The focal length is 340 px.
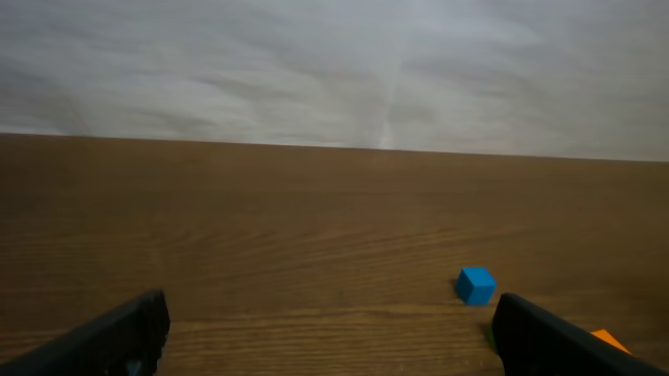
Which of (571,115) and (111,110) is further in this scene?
(571,115)

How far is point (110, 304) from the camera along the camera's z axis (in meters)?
0.295

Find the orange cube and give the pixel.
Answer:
(606, 335)

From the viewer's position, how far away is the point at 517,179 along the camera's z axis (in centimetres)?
64.3

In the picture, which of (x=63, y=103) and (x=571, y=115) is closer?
(x=63, y=103)

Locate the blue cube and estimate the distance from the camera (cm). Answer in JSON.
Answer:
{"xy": [476, 284], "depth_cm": 33.7}

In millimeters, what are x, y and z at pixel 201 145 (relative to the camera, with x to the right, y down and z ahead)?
(-222, -76, 598)

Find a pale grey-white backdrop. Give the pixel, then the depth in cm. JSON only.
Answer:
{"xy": [335, 72], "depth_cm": 59.1}

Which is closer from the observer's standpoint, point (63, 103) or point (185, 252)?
point (185, 252)

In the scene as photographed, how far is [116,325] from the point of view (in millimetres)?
78

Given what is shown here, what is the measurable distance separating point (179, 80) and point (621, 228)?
74.8cm

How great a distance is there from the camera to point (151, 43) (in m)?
0.521

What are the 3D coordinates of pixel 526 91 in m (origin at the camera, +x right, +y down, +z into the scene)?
(0.401, -0.196, 0.676)

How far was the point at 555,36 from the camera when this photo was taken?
0.623 metres

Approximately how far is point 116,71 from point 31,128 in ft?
0.580

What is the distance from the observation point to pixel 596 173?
0.726 meters

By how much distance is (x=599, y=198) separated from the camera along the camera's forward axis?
0.614m

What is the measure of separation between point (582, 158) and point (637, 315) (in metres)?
0.553

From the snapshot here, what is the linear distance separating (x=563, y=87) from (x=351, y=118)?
445 millimetres

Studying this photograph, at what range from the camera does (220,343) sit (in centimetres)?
27.6
